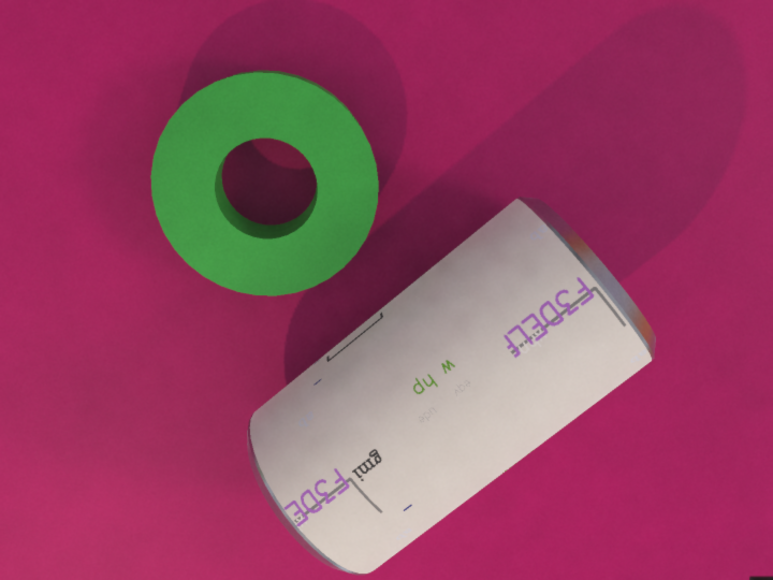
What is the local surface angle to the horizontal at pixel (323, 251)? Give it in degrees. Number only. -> 0
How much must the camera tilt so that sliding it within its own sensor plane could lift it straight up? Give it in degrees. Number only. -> 71
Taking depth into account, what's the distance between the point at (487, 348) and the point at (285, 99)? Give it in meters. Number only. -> 0.10
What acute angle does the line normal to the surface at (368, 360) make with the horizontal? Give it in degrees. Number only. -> 26
